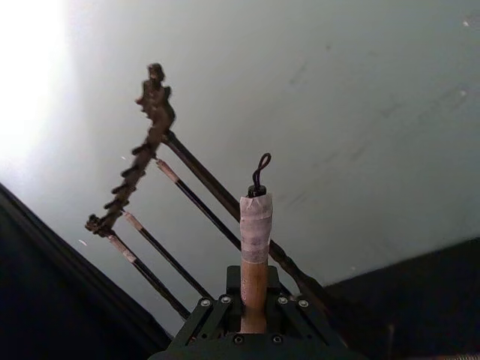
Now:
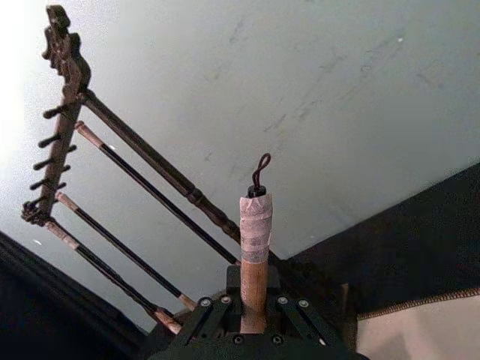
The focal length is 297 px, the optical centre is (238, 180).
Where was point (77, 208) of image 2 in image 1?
[142, 228]
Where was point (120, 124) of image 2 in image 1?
[196, 163]
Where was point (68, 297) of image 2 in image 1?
[106, 297]
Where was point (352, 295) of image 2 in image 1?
[399, 337]
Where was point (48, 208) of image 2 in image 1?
[111, 222]
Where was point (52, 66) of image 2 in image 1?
[143, 110]
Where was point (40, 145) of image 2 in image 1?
[123, 174]
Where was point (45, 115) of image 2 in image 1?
[133, 152]
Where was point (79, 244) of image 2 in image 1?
[136, 259]
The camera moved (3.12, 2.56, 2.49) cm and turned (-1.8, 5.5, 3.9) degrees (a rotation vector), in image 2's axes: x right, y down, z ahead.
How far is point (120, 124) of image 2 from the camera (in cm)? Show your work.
In image 1: (196, 163)
Lens distortion: small
Without the rotation = (196, 163) rotated by (1.8, -5.5, -3.9) degrees = (165, 157)
Shift in x = 165 - 120 = 45 px
Pixels from centre = 165 - 238 = -73 px
Depth = (focal length × move right - pixels from centre × move ahead) / shift = (297 × 3.12 - (-73) × 2.49) / 45 = (926.64 - (-181.77)) / 45 = 1108.41 / 45 = 24.6 cm
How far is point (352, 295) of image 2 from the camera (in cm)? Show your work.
In image 1: (399, 337)
Lens distortion: small
Without the rotation = (399, 337) rotated by (1.8, -5.5, -3.9) degrees = (371, 309)
Shift in x = 371 - 352 = 19 px
Pixels from centre = 371 - 238 = 133 px
Depth = (focal length × move right - pixels from centre × move ahead) / shift = (297 × 3.12 - 133 × 2.49) / 19 = (926.64 - 331.17) / 19 = 595.47 / 19 = 31.3 cm
